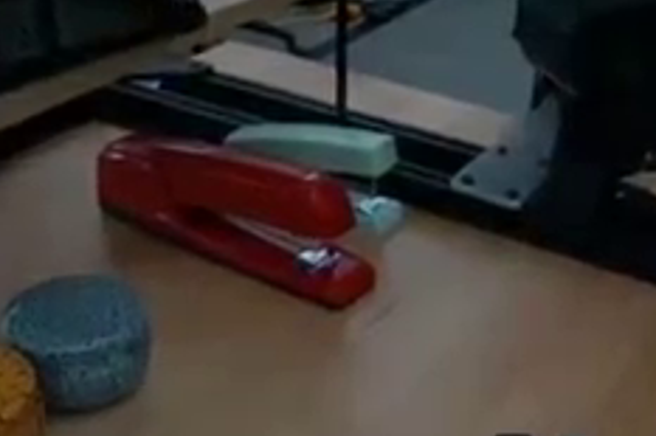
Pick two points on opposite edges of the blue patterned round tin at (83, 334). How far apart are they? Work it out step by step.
True size ≈ 6.4 cm
Endpoints: (51, 282), (121, 397)
Apparent size = √((121 - 51)² + (397 - 282)²) = 135 px
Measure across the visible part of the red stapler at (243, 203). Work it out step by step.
True size ≈ 6.6 cm
Endpoints: (219, 262), (263, 158)
Apparent size = √((263 - 219)² + (262 - 158)²) = 113 px
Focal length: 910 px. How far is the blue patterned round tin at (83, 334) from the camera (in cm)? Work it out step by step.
Depth = focal length · true size / apparent size = 910 · 6.4 / 135 = 43.1 cm
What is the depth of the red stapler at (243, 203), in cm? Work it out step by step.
Depth = focal length · true size / apparent size = 910 · 6.6 / 113 = 53.2 cm
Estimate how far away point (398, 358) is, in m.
0.474
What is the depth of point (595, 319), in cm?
52.0
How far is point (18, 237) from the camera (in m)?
0.540
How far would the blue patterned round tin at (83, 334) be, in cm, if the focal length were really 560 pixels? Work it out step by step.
Depth = focal length · true size / apparent size = 560 · 6.4 / 135 = 26.5 cm
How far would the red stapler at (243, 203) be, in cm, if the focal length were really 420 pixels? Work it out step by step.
Depth = focal length · true size / apparent size = 420 · 6.6 / 113 = 24.5 cm
